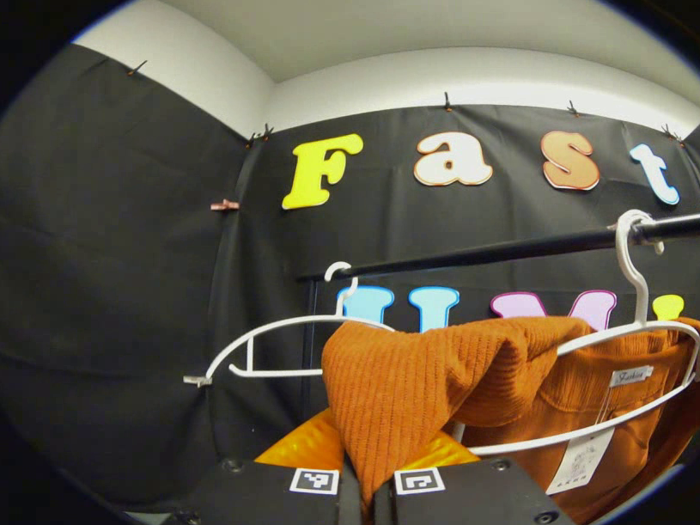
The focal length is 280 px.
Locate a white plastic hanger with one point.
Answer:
[641,303]

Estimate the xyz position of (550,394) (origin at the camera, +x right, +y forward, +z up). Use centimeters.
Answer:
(14.2, 13.4, -10.6)

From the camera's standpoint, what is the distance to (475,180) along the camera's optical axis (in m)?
0.708

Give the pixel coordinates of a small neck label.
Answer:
[630,376]

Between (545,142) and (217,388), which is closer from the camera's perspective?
(545,142)

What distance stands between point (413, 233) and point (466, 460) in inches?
28.08

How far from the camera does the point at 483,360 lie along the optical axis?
3.76 inches

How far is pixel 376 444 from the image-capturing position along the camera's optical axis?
76 mm

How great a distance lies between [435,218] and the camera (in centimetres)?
72.8

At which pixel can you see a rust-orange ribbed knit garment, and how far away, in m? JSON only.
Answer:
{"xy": [435, 378], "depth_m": 0.093}

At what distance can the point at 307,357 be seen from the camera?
49.4 cm

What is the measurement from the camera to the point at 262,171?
111.0 centimetres

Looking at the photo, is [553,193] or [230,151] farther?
[230,151]

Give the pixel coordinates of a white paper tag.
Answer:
[576, 464]

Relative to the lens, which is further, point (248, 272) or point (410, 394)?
point (248, 272)

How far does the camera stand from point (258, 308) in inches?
35.30

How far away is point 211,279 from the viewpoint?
0.953m

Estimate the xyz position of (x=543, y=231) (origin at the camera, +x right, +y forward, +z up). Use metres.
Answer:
(0.500, 0.584, 0.097)

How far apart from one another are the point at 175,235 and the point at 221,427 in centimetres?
80.7

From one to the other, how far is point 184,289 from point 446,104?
4.006ft

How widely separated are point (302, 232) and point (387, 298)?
38.8 cm

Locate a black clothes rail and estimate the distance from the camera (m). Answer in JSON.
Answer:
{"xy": [546, 245], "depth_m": 0.178}
